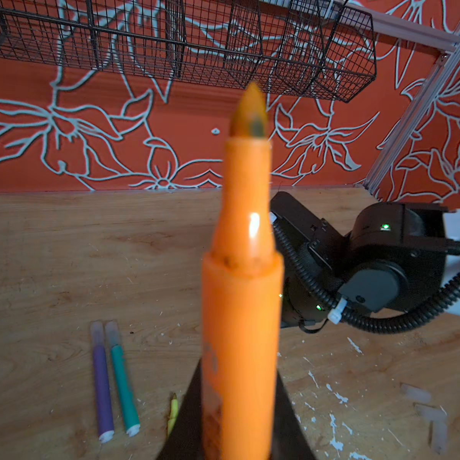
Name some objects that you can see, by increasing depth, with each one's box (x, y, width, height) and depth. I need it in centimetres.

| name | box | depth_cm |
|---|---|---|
| purple marker | [90, 321, 24, 122] | 29.4 |
| teal marker | [105, 321, 35, 116] | 29.9 |

